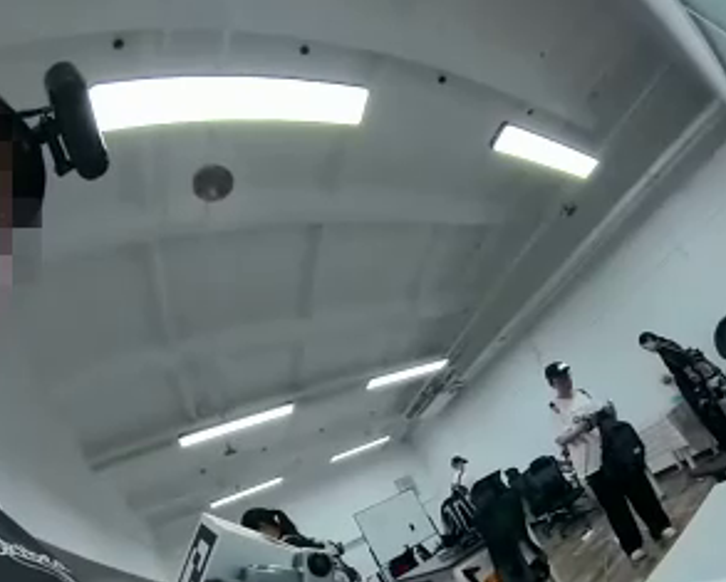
I need to know: is the spot at pixel x=308, y=159 nearer the camera than the spot at pixel x=397, y=511 is?
A) Yes
B) No
-> A) Yes
Estimate depth: the spot at pixel x=638, y=226.
A) 3.84 meters
B) 7.58 meters
-> A) 3.84 meters
i need the depth for the spot at pixel x=278, y=461
A) 3.14 meters
B) 6.31 meters
C) 1.56 meters
D) 0.78 meters
-> B) 6.31 meters
From this vantage point, how far off is the spot at pixel x=333, y=112?
A) 3.17 meters
B) 2.01 meters
-> B) 2.01 meters
